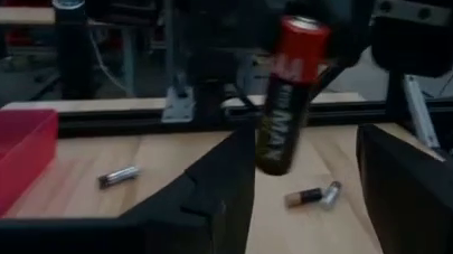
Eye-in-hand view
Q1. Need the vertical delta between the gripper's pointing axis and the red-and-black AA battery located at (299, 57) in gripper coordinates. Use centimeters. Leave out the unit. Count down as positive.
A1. -2.6

